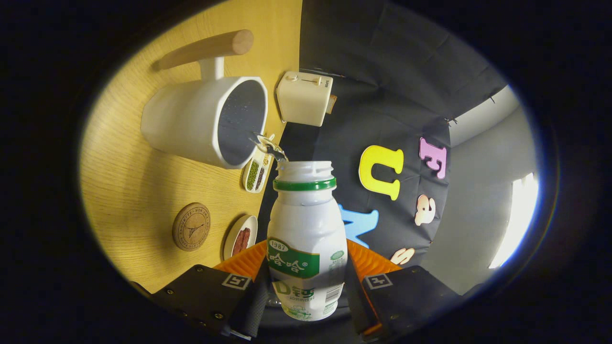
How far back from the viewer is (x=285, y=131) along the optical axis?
71.5 centimetres

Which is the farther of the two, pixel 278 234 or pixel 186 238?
pixel 186 238

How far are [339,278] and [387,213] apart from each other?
77.0 centimetres

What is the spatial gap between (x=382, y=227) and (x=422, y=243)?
420 mm

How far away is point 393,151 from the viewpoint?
74.3 cm

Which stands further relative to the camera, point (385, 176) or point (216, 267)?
point (385, 176)

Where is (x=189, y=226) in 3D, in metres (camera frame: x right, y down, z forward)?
(-0.169, 0.079, 0.165)

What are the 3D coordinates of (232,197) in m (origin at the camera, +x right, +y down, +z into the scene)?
(-0.175, 0.051, 0.329)

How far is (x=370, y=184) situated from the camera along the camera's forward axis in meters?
0.735

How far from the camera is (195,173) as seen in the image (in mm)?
178

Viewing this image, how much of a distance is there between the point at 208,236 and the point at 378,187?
2.444 feet

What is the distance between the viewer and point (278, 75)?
0.375m

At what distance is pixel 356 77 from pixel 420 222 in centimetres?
106.6

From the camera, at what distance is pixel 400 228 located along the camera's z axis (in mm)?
743

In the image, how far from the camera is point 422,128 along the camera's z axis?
2.475 ft

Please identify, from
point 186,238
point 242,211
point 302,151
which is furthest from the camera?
point 302,151

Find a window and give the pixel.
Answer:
(519, 220)

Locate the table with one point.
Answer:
[128,191]

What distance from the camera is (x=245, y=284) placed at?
0.060 metres
